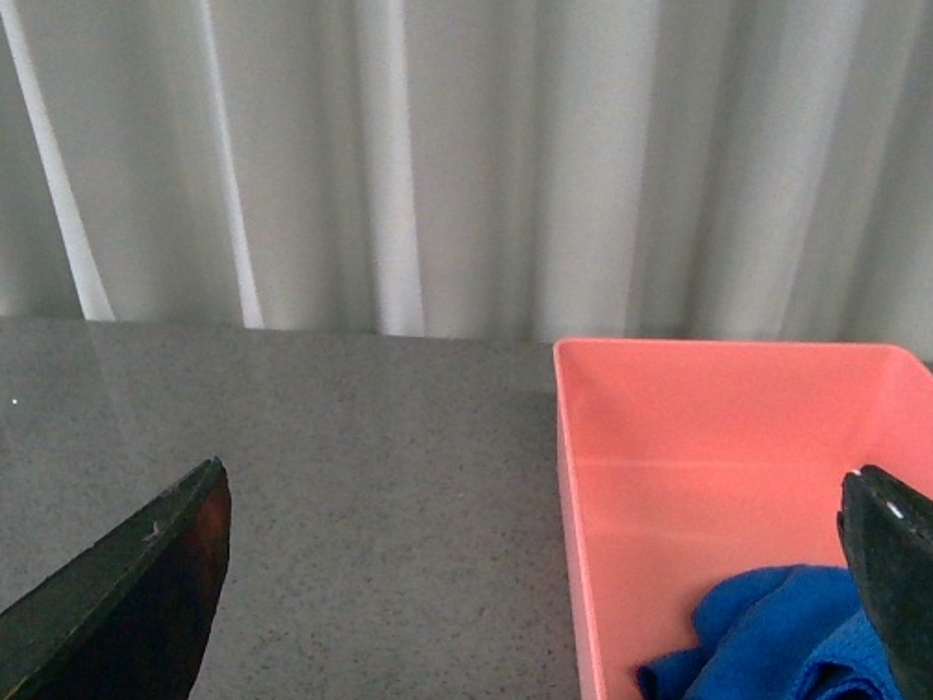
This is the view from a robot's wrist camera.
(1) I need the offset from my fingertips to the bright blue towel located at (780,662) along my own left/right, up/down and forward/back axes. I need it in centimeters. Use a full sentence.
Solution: Measured from the fingertips in the gripper frame, the bright blue towel located at (780,662) lies 13.8 cm to the right, 23.7 cm down and 13.9 cm forward.
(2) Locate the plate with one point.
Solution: I don't see a plate.
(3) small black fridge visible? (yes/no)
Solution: no
